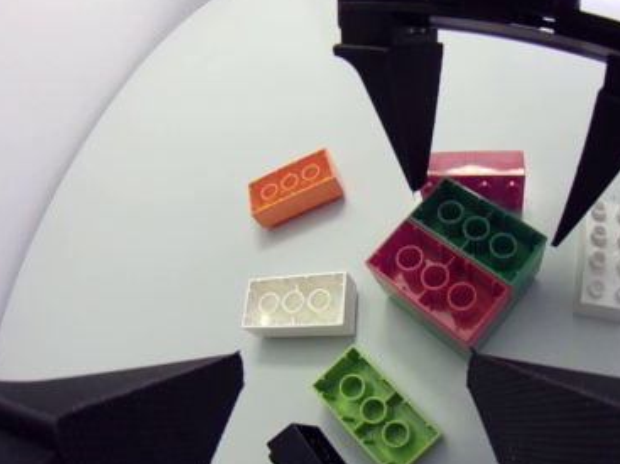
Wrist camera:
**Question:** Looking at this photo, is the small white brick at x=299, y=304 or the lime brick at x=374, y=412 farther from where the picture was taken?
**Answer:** Depth comparison of the small white brick at x=299, y=304 and the lime brick at x=374, y=412: the farther is the small white brick.

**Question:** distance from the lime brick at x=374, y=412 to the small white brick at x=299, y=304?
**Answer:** Measured in 3D, the distance from the lime brick at x=374, y=412 to the small white brick at x=299, y=304 is 7 cm.

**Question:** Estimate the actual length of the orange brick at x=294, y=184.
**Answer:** A ruler laid along the orange brick at x=294, y=184 would read about 6 cm.

